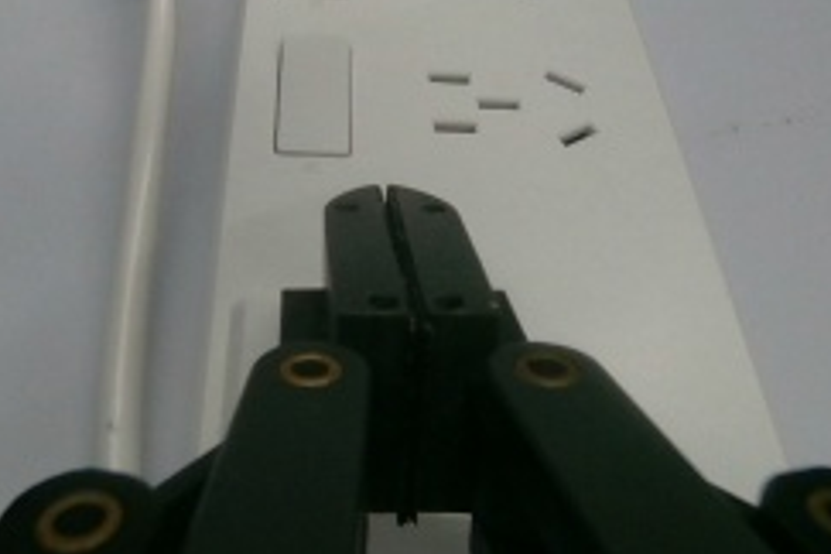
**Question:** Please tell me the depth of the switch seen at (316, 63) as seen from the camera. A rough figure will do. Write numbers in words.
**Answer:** fifteen centimetres

